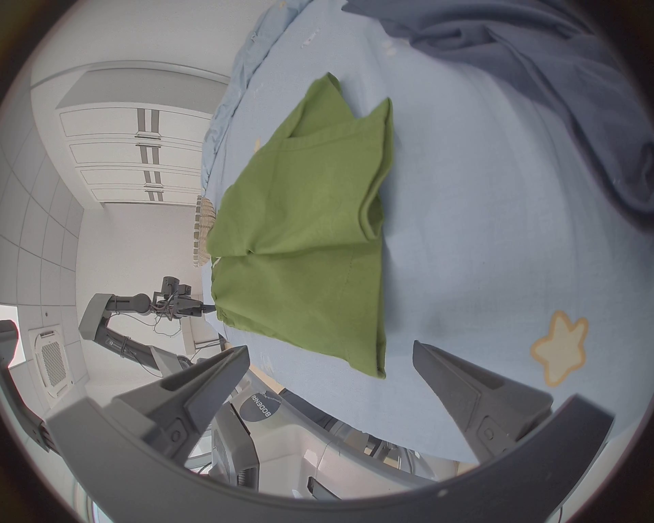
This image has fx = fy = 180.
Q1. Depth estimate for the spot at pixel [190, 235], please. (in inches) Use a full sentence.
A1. The spot at pixel [190, 235] lies at roughly 94.6 inches from the camera.

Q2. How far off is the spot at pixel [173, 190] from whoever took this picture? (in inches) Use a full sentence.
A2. In camera coordinates, the spot at pixel [173, 190] has a depth of 63.6 inches.

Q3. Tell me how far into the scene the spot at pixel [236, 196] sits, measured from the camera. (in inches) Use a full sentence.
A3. The camera's distance to the spot at pixel [236, 196] comes out to 9.0 inches.

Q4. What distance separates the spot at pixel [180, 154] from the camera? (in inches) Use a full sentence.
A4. Seen from the camera, the spot at pixel [180, 154] lies at a depth of 46.0 inches.

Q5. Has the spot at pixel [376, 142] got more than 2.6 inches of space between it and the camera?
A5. Yes.

